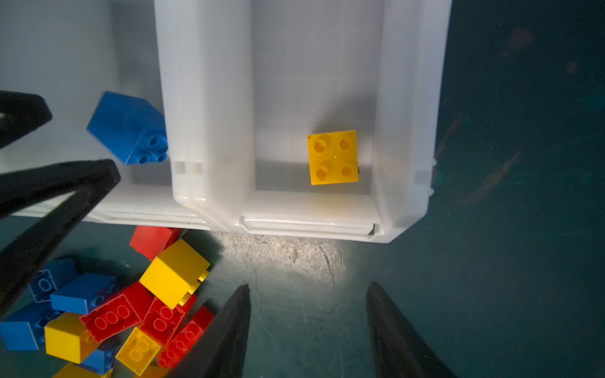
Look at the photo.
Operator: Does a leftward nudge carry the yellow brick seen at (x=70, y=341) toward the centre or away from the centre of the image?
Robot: Away from the centre.
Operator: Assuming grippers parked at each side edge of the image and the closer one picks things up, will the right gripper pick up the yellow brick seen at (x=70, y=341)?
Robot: No.
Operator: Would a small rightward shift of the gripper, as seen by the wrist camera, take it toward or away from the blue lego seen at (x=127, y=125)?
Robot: Away from.
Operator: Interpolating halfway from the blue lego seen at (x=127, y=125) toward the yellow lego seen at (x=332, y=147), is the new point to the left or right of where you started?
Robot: Right.
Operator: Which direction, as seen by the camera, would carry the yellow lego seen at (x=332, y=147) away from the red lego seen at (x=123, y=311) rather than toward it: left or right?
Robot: Right.
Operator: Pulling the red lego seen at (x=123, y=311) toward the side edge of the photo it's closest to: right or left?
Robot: Left.
